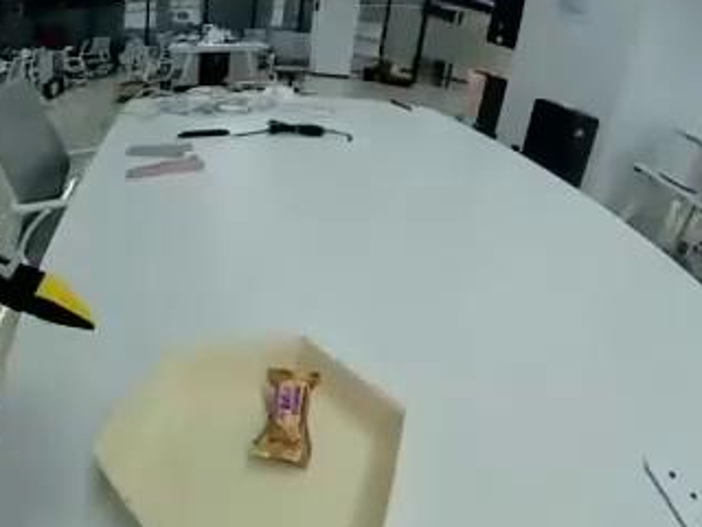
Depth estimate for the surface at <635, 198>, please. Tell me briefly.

Around 102.0in.

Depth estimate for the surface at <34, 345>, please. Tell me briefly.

Around 14.6in.

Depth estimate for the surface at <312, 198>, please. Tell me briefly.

Around 29.4in.

